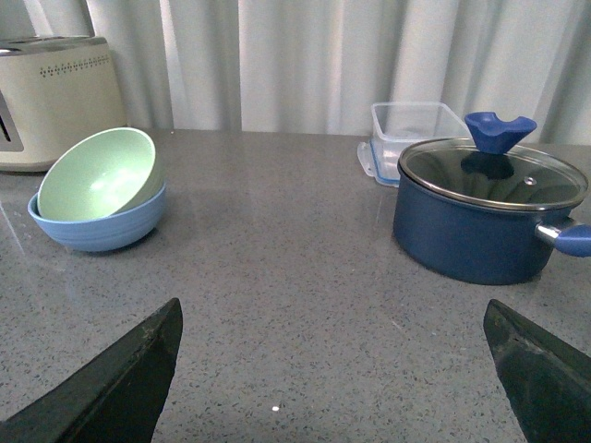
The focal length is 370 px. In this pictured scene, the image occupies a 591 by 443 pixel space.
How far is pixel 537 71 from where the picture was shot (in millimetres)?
650

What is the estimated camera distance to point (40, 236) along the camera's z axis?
0.421m

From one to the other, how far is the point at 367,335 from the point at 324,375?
52 millimetres

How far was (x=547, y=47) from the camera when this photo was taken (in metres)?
0.628

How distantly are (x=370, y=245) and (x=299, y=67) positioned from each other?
466 mm

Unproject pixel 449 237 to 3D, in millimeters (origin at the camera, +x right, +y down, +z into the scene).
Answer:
(140, 11, 335)

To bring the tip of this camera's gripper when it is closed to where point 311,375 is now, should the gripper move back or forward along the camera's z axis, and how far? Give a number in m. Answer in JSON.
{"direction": "forward", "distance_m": 0.162}

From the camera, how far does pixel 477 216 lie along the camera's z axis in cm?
31.1

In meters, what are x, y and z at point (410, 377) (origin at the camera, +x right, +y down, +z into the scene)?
(0.082, 0.108, 0.262)

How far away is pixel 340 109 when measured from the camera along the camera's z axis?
2.399 feet

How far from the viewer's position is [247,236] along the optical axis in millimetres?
420

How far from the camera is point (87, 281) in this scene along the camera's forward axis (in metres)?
0.352

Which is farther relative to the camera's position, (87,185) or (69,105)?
(69,105)

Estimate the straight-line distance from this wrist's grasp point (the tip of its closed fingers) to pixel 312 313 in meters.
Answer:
0.221

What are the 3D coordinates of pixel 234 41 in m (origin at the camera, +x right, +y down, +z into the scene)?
(-0.120, -0.358, 0.707)

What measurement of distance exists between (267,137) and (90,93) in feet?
1.056

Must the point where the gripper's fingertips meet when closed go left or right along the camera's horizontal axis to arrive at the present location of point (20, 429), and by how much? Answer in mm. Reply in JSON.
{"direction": "left", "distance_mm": 51}

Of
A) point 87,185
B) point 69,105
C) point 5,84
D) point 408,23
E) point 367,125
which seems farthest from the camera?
point 367,125

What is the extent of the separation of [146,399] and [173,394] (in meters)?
0.192

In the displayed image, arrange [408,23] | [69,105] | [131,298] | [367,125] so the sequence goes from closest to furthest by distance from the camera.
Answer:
[131,298]
[69,105]
[408,23]
[367,125]

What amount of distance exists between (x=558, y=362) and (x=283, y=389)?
0.679 ft

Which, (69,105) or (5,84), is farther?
(69,105)

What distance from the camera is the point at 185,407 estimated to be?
24.1cm

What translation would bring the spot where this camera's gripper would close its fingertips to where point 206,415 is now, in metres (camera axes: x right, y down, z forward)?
(-0.066, 0.100, 0.136)

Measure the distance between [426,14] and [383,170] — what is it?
0.991 feet

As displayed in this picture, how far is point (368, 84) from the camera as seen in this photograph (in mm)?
696

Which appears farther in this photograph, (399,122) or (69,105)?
(399,122)
